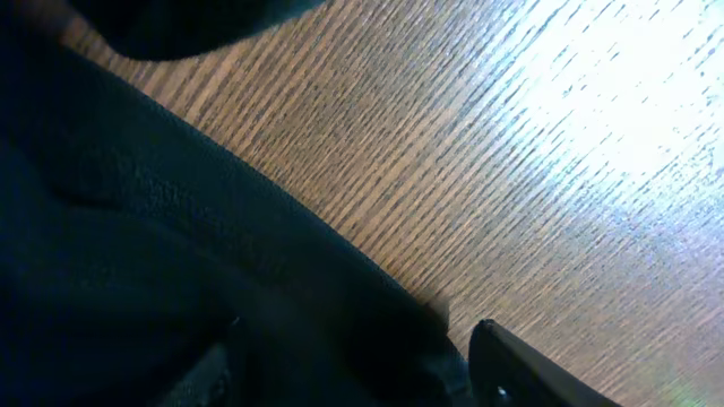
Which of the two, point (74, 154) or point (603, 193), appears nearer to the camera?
point (74, 154)

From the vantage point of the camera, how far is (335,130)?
8.1 centimetres

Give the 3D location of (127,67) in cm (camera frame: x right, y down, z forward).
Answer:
(-4.6, -2.7, 7.2)

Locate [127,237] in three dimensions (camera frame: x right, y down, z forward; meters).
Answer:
(-0.052, 0.008, 0.082)

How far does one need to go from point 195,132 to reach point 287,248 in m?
0.033

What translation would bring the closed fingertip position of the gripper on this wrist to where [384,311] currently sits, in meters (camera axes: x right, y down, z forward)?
(0.007, -0.006, 0.003)

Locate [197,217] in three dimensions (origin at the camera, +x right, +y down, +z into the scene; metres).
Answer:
(-0.036, 0.003, 0.082)

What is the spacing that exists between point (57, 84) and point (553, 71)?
0.102 meters

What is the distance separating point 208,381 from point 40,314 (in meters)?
0.047

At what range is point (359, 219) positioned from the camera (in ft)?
0.294

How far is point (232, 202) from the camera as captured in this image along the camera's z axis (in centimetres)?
8.2

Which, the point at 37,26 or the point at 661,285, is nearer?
the point at 37,26

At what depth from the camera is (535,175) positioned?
0.298ft

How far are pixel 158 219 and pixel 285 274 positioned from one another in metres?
0.031

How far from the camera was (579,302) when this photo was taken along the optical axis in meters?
0.107

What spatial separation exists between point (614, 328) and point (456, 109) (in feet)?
0.288

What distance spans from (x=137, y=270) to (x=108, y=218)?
14 millimetres

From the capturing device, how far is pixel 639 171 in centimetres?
9.4

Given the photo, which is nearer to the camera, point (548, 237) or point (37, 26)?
point (37, 26)

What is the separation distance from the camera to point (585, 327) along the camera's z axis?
0.111 m

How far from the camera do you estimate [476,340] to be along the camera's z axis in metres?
0.092

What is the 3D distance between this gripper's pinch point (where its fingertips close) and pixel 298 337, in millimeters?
16

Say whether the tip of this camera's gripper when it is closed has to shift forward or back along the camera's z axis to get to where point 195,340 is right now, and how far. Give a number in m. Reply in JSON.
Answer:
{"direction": "back", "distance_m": 0.019}

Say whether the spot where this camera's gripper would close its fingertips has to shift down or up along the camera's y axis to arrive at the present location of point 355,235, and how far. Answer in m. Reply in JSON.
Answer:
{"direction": "up", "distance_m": 0.027}

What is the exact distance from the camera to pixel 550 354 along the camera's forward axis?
11.3cm
